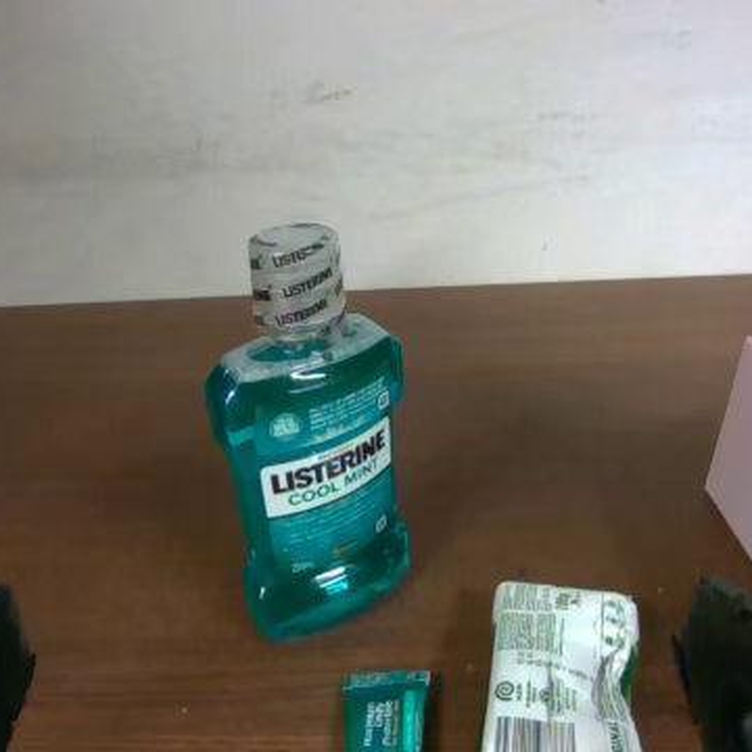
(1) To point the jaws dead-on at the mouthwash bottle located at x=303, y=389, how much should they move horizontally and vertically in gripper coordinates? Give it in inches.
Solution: Left: 0.7in, then down: 1.4in.
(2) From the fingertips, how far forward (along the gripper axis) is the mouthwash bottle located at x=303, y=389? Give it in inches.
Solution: ~5.5in.
